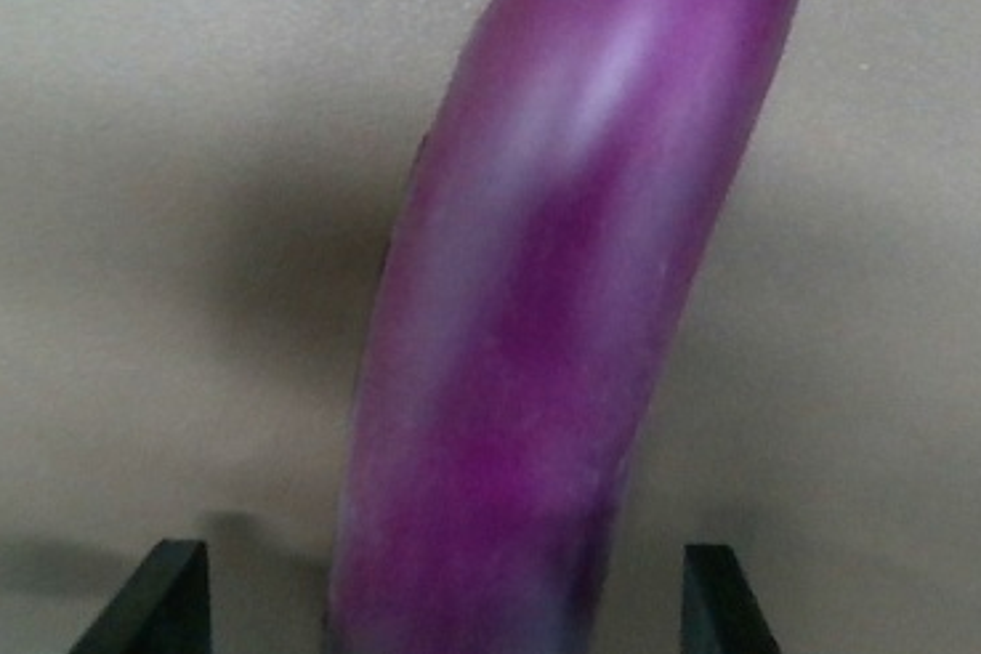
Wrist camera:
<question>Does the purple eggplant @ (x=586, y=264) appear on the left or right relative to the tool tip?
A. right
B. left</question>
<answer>A</answer>
